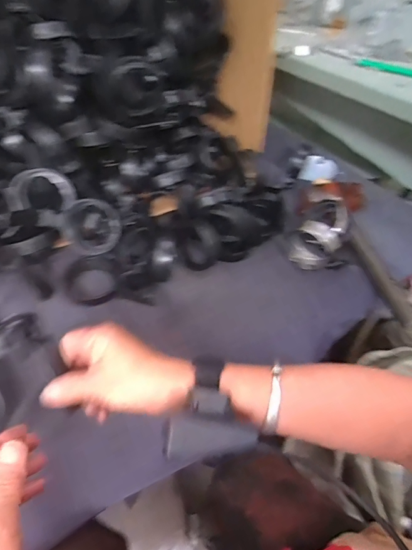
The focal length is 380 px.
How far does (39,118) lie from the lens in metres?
0.49

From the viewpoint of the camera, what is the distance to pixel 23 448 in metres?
0.27

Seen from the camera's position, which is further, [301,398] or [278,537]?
[278,537]

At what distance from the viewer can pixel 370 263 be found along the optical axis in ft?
1.76

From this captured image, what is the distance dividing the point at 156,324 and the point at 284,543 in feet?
0.93

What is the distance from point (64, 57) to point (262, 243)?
361 mm

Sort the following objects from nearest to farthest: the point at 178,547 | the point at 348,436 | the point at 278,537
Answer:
the point at 348,436, the point at 278,537, the point at 178,547

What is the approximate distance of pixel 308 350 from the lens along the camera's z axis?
1.486ft

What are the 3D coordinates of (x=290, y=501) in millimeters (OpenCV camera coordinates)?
(95, 253, 421)

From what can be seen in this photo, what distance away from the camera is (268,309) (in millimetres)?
479

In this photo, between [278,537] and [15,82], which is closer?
[278,537]

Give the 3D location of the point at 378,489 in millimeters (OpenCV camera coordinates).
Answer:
(266, 330, 580)

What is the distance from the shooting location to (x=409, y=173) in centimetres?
69.2

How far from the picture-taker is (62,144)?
490 millimetres

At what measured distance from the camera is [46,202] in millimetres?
506

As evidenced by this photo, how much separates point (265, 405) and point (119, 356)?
128mm

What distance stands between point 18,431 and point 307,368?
0.799ft

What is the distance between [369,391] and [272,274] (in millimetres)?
238

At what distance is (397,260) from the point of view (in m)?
0.73

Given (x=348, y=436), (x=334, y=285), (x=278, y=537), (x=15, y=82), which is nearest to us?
(x=348, y=436)

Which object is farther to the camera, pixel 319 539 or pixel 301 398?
pixel 319 539

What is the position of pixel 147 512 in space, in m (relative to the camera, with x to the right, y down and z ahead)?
(-0.099, 0.401, 0.637)

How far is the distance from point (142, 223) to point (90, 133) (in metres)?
0.14
